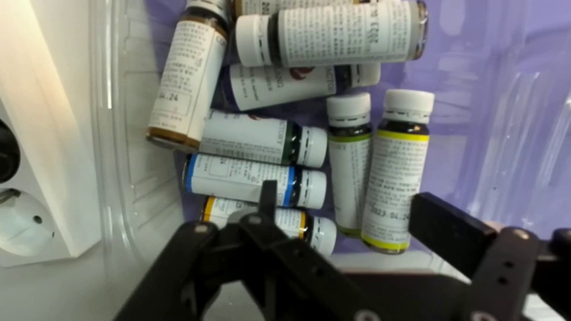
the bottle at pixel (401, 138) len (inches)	3.2
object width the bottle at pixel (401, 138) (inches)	0.9
